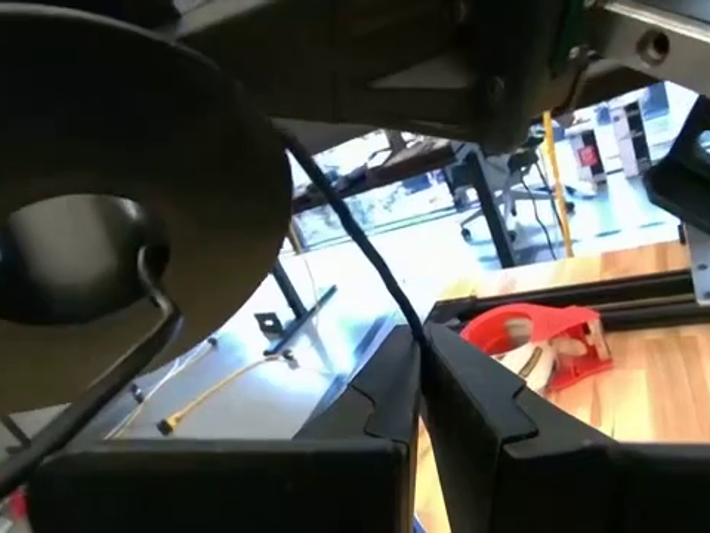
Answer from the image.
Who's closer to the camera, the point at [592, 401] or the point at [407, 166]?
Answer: The point at [592, 401].
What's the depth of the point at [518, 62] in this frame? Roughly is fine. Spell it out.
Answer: Eleven centimetres.
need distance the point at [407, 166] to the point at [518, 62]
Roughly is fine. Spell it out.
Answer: One hundred seventy-two centimetres.
